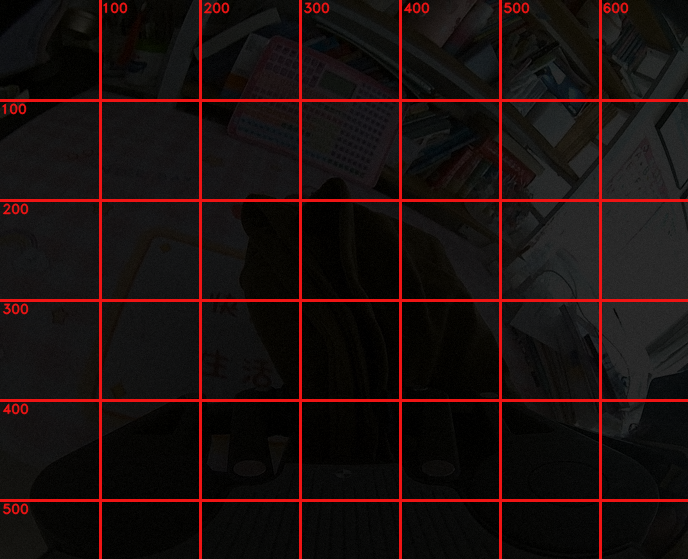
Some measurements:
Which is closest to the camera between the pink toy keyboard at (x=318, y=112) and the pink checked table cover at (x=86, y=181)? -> pink checked table cover
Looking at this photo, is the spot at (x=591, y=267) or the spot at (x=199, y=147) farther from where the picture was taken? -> spot at (x=591, y=267)
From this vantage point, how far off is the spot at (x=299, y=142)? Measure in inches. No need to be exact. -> 21
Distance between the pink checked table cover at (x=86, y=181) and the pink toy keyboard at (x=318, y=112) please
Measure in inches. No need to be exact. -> 16
